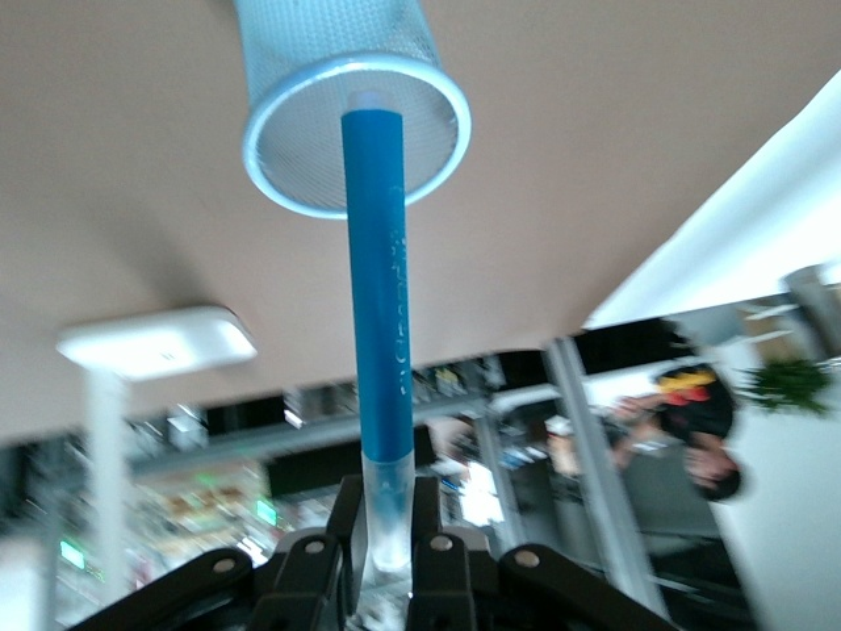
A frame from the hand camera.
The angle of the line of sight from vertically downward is 69 degrees.
